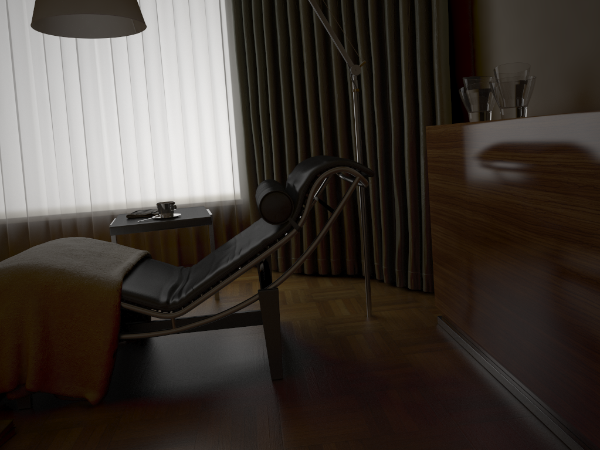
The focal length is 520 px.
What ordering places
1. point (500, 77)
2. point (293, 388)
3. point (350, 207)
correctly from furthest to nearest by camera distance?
1. point (350, 207)
2. point (293, 388)
3. point (500, 77)

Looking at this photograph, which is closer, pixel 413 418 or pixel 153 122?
pixel 413 418

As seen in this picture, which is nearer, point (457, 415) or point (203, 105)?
point (457, 415)

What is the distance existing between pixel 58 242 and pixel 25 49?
1.89 meters

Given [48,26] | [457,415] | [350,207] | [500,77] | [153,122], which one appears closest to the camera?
[457,415]

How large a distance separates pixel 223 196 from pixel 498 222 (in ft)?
7.63

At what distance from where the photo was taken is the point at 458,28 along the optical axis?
2.70 metres

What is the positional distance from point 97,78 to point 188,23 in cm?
73

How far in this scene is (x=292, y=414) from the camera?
1.73 m

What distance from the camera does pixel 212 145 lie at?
3.65 m

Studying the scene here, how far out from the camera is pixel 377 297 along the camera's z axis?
9.36 ft

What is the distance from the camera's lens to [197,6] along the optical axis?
138 inches

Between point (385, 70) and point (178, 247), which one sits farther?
point (178, 247)

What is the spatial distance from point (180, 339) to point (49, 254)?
0.73 m

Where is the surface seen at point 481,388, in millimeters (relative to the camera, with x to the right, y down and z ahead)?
(615, 548, 1807)

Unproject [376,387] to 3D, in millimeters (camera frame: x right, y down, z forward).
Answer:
(266, 564, 1867)

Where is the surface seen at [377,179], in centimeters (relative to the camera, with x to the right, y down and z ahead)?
(45, -27, 302)

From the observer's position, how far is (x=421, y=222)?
9.28 feet

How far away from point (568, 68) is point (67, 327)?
207 cm

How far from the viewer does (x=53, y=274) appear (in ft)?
6.09

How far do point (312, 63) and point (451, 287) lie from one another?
165cm

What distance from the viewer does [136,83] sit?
352 centimetres

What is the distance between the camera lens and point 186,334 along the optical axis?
2.51m
